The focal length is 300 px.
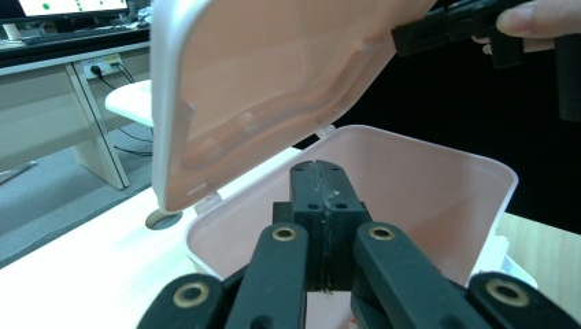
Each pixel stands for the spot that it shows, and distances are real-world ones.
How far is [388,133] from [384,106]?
0.643 meters

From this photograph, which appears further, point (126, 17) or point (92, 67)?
point (126, 17)

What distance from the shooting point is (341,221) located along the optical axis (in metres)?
0.077

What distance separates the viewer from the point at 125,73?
1357 millimetres

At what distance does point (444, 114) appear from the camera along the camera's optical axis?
78.1cm

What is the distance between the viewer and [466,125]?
2.493 ft

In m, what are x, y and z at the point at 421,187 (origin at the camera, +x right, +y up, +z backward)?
(0.129, -0.022, -0.293)

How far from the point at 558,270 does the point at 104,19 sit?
1935 mm

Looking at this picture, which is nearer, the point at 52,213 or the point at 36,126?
the point at 36,126

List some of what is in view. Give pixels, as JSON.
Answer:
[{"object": "raised lid", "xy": [274, 82]}]

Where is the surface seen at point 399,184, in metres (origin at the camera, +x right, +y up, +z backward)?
(0.113, -0.020, -0.309)

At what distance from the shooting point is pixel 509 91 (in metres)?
0.672

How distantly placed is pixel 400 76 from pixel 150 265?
2.483ft

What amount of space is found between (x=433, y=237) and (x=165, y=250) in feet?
0.981

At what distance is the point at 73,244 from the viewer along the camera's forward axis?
36.8 cm

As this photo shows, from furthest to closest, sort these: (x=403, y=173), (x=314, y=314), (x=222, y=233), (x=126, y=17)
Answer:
1. (x=126, y=17)
2. (x=403, y=173)
3. (x=314, y=314)
4. (x=222, y=233)

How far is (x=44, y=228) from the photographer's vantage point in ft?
4.262

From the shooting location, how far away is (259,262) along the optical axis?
6.0 cm
